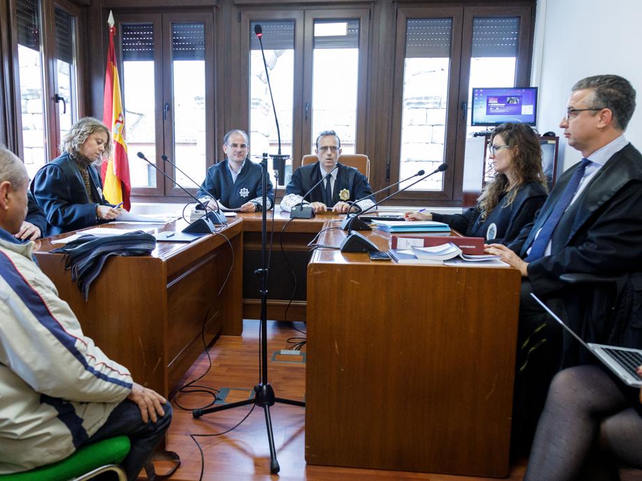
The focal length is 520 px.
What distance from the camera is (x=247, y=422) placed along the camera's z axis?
2061 millimetres

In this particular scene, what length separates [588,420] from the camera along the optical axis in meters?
1.38

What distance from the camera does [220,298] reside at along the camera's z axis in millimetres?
3044

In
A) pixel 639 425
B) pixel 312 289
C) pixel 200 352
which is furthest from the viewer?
pixel 200 352

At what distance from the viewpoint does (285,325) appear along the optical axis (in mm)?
3334

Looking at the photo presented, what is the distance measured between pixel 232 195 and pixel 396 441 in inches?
96.5

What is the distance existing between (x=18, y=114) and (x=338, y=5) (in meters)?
2.81

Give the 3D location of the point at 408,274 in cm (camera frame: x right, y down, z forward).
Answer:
(27, 11, 163)

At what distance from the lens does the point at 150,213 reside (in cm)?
482

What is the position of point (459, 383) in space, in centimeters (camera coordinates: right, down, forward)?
(43, 45, 167)

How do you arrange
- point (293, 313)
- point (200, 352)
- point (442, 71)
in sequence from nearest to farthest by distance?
point (200, 352)
point (293, 313)
point (442, 71)

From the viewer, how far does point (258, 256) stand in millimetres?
3240

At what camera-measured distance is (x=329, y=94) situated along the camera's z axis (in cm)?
478

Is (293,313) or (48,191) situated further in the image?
(293,313)

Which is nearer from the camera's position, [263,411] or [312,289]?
[312,289]

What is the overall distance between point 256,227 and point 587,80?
1861 mm

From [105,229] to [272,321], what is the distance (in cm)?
152

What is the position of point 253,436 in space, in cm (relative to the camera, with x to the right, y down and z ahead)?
(-26, 75, 195)

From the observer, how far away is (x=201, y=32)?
15.5 feet

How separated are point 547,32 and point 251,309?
3.44 metres

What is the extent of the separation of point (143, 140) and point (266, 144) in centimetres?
118

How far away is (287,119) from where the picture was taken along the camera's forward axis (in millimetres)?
4807

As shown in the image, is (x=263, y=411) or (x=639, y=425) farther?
(x=263, y=411)
